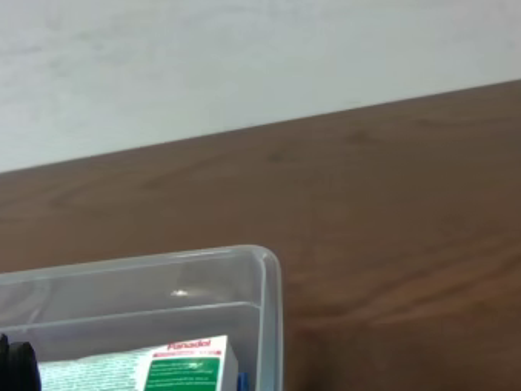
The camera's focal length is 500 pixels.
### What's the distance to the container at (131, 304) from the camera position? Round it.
Around 28 cm

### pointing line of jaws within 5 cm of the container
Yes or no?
No

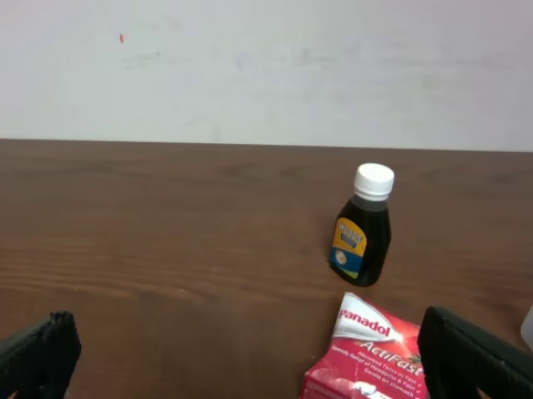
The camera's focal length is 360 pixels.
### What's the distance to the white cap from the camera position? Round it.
Around 29 cm

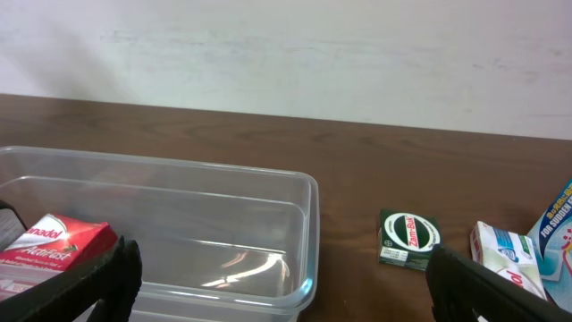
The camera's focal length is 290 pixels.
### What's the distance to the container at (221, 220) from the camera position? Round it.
Around 31 cm

